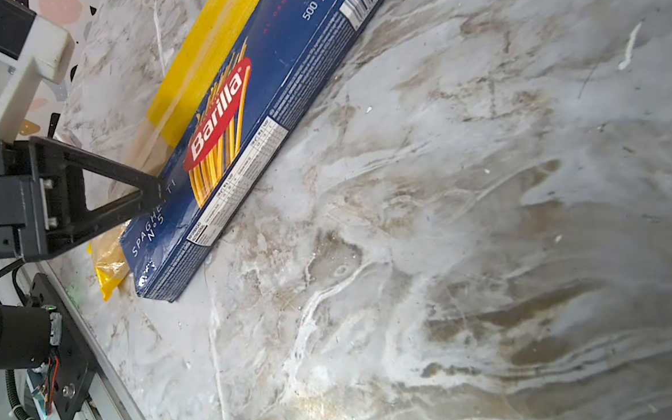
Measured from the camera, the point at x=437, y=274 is 20.3cm away.
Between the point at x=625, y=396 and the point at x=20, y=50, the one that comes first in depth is the point at x=625, y=396.
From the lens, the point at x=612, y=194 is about 18.1cm away.
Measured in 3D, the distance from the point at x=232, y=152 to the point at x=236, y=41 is 8.3cm.
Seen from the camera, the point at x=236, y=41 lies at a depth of 28.1cm.
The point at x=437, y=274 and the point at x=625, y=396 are 7.6cm apart.
